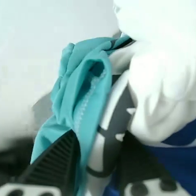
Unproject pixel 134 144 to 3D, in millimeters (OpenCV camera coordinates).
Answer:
(21, 27, 106)

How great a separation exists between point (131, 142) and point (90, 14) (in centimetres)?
36.3

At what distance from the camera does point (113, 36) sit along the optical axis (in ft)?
1.490

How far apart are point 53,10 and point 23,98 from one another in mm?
301

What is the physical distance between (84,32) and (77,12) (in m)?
0.050

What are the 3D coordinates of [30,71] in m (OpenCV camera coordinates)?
(-0.180, -0.071, 0.499)

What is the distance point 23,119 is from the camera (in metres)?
0.663

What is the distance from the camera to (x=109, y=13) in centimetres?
40.7

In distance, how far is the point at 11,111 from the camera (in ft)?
2.035

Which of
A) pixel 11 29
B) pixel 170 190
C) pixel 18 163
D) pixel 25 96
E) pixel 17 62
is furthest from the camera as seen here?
pixel 18 163

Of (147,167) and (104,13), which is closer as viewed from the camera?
(147,167)

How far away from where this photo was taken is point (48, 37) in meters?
0.428

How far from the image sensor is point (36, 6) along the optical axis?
0.371 m

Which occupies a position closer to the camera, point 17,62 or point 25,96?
point 17,62

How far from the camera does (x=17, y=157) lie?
64.9cm

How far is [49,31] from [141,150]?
15.19 inches

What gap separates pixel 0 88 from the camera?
0.532 meters
